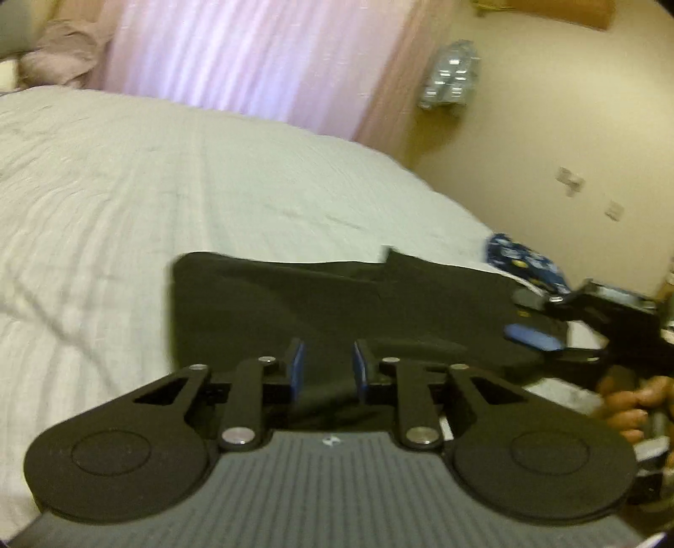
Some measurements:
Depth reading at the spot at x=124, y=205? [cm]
35.6 centimetres
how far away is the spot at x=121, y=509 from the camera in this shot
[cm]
3.5 centimetres
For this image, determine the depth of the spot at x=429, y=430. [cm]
6.2 centimetres
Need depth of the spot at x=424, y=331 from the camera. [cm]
31.7 centimetres
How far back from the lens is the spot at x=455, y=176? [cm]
210.8 centimetres
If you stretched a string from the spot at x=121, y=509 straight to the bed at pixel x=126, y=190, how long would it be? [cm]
49.2 centimetres
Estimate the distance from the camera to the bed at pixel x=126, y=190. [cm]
40.4 centimetres
